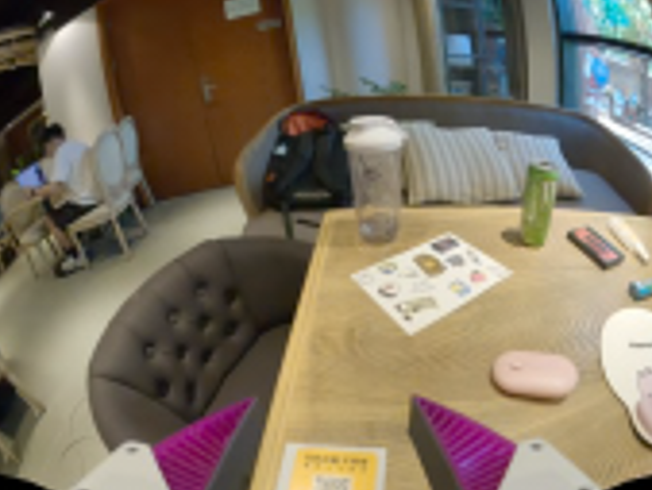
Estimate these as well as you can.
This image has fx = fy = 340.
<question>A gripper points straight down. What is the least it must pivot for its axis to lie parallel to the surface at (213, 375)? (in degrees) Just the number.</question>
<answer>25</answer>
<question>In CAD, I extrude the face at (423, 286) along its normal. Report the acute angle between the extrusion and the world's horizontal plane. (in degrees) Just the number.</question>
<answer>89</answer>
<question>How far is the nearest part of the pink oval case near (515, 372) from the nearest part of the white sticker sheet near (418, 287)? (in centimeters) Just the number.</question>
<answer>10.5</answer>
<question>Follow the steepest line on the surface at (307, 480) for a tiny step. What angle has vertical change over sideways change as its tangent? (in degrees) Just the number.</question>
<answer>1</answer>
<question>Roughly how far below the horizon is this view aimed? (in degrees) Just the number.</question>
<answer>32</answer>
